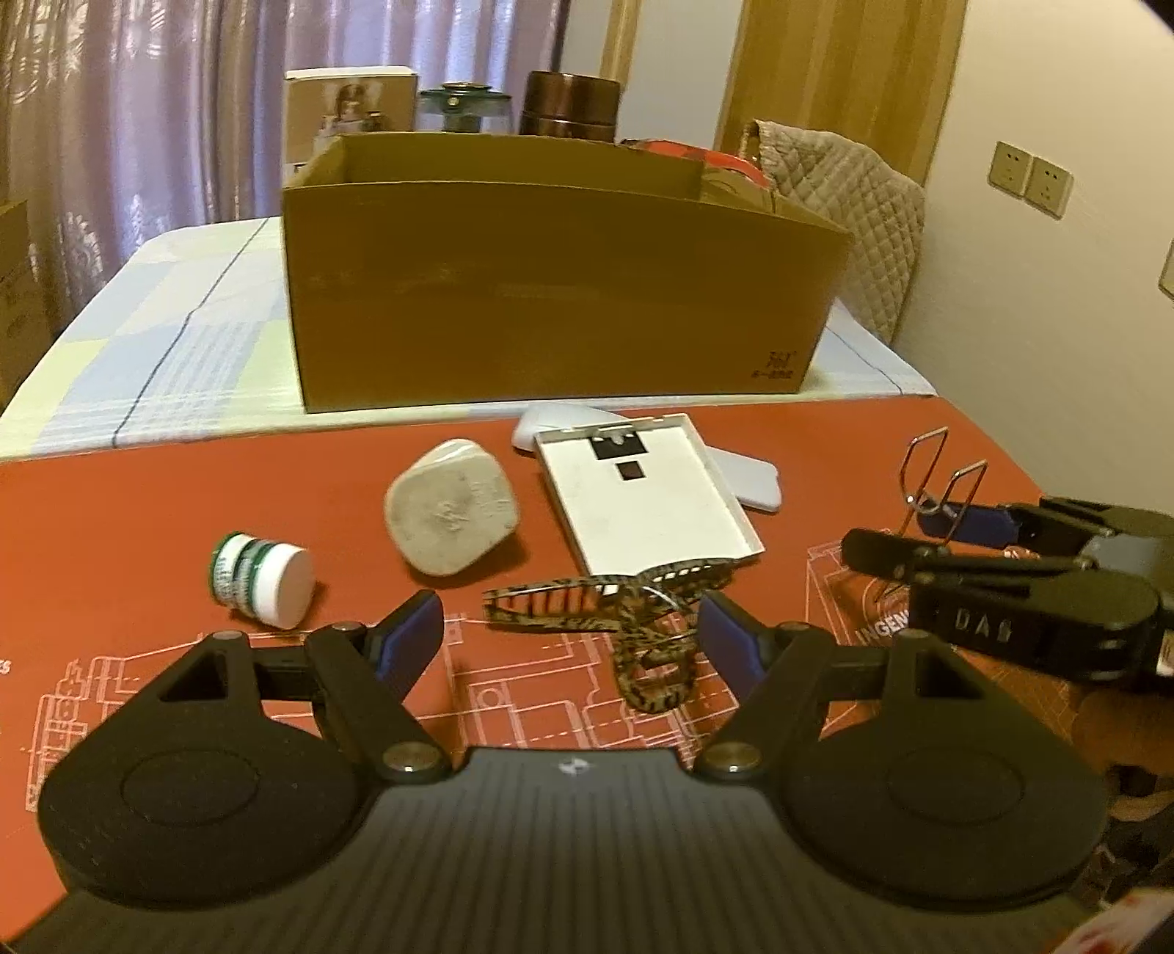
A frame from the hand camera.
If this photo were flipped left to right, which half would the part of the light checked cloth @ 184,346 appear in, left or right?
right

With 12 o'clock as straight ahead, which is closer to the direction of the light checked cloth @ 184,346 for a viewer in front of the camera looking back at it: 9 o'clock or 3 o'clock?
3 o'clock

